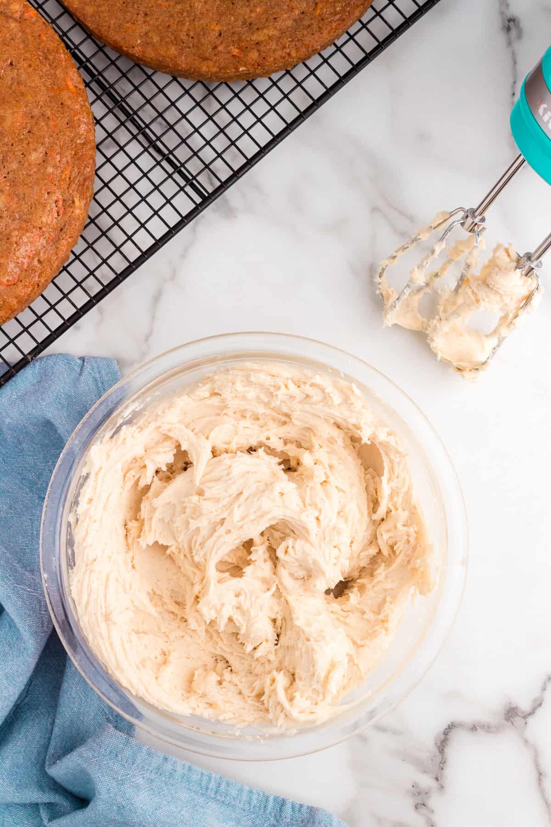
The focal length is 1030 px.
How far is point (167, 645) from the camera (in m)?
0.617
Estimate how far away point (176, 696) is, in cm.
60.8
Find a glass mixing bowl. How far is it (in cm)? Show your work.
Location: (417, 617)
Edges: (83, 418), (430, 660)
Span in the image = √((430 − 83)² + (660 − 418)²) = 423 px
Real span ≈ 25.3 cm
Distance = focal length × real span / span in the image = 1030 × 25.3 / 423 = 61.6 cm
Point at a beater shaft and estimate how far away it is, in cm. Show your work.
Location: (495, 193)
Edges: (466, 229), (523, 155)
Span in the image = √((523 − 466)² + (229 − 155)²) = 93 px
Real span ≈ 5.3 cm
Distance = focal length × real span / span in the image = 1030 × 5.3 / 93 = 58.7 cm
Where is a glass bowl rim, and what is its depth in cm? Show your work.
Location: (297, 354)
Edges: (258, 331), (264, 757)
Span in the image = √((264 − 258)² + (757 − 331)²) = 426 px
Real span ≈ 25.4 cm
Distance = focal length × real span / span in the image = 1030 × 25.4 / 426 = 61.4 cm
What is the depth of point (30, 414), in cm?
64.1
